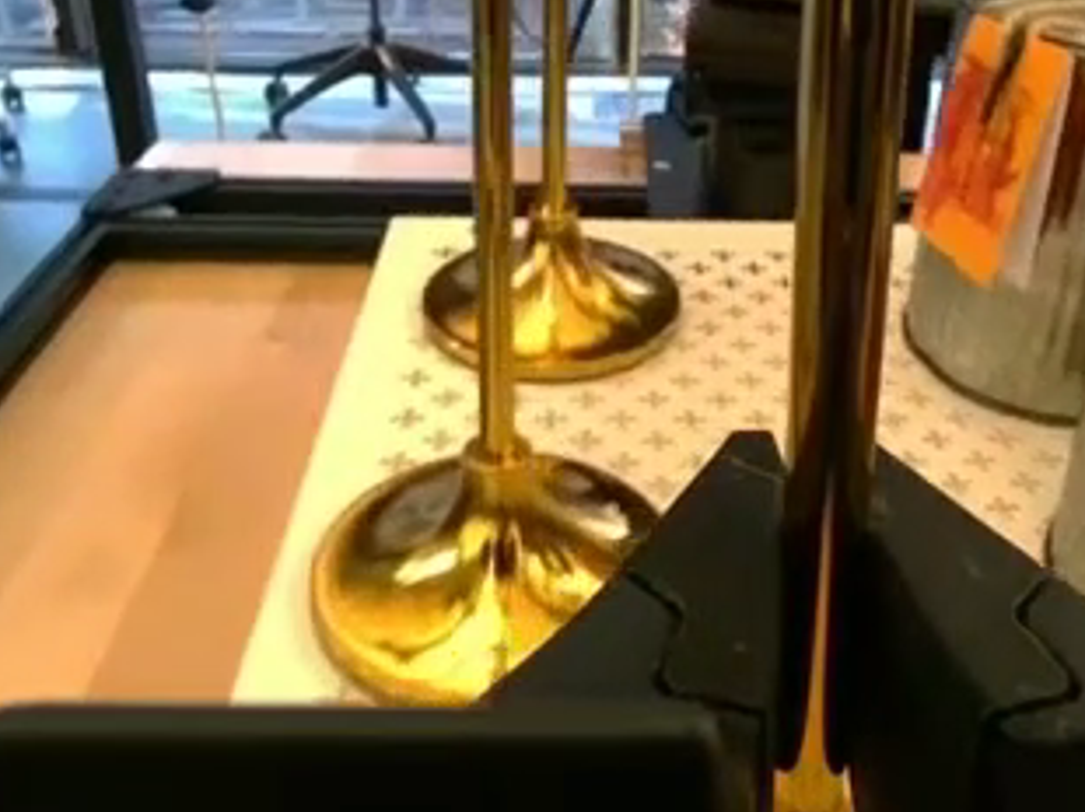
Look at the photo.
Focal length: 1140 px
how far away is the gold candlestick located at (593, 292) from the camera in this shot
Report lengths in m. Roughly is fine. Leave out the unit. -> 0.29
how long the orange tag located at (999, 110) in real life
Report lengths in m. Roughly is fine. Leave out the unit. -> 0.05
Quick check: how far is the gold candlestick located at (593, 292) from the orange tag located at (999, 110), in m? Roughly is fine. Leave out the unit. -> 0.11
